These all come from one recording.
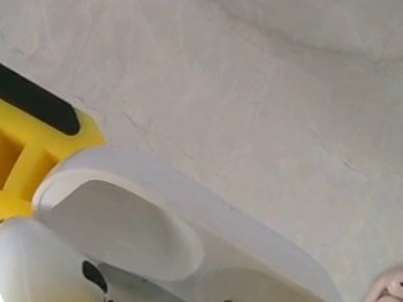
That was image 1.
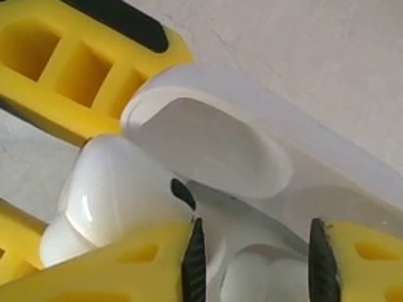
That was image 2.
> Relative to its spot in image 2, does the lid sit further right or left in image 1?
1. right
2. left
2
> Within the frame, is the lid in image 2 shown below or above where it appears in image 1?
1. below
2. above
2
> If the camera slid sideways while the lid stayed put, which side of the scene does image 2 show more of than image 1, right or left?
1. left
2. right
1
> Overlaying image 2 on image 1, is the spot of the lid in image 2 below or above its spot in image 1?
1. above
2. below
1
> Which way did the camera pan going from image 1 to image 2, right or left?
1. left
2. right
1
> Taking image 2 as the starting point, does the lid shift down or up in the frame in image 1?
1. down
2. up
1
